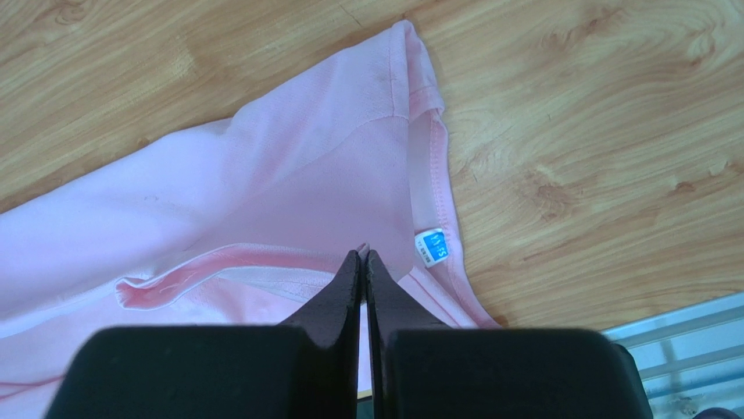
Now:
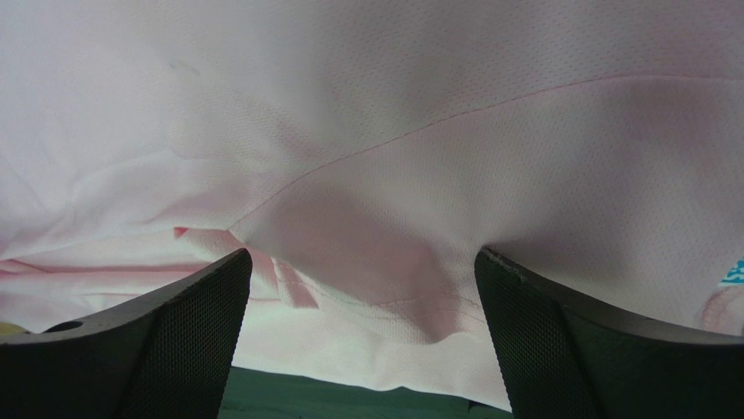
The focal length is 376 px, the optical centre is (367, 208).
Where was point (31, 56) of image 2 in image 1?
[109, 217]
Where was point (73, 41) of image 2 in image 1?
[140, 207]
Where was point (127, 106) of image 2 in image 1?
[162, 239]
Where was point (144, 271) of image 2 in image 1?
hidden
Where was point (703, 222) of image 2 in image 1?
[443, 265]
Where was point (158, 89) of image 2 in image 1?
[185, 229]
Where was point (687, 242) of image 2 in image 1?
[441, 275]
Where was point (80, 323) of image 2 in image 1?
on the gripper
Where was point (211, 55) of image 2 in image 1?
[219, 211]
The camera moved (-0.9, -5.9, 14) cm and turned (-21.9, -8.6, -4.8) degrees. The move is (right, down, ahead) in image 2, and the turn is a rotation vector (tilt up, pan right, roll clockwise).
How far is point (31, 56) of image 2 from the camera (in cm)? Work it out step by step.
Match in image 1: (109, 217)
Lens distortion: small
With the camera's turn undone = (109, 217) rotated by (21.9, 8.6, 4.8) degrees = (176, 53)
Parallax in x = 176 - 31 = 145 px
Pixels from centre = 176 - 367 = -191 px
Depth = (focal length * move right - pixels from centre * move ahead) / parallax = (376 * (-0.9) - (-191) * 14) / 145 = (-338.4 - (-2674)) / 145 = 2335.6 / 145 = 16.1 cm
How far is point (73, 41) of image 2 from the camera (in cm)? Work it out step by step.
Match in image 1: (140, 207)
Lens distortion: small
With the camera's turn undone = (140, 207) rotated by (21.9, 8.6, 4.8) degrees = (203, 44)
Parallax in x = 203 - 73 = 130 px
Pixels from centre = 203 - 367 = -164 px
Depth = (focal length * move right - pixels from centre * move ahead) / parallax = (376 * (-0.9) - (-164) * 14) / 130 = (-338.4 - (-2296)) / 130 = 1957.6 / 130 = 15.1 cm
